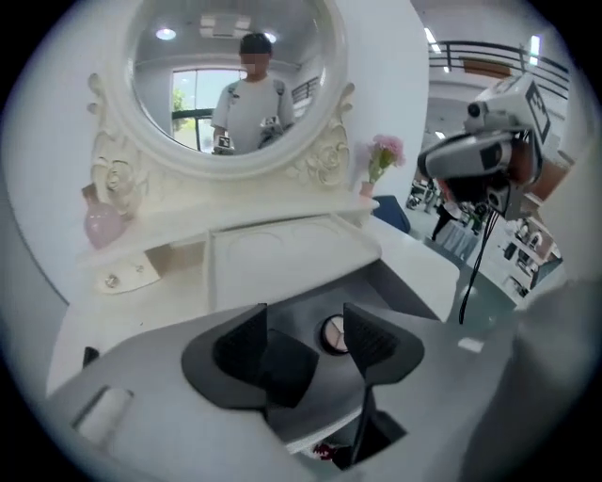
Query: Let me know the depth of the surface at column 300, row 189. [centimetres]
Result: 37.5 centimetres.
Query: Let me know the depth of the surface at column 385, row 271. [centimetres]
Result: 20.1 centimetres.
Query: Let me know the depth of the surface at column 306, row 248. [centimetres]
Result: 20.8 centimetres.
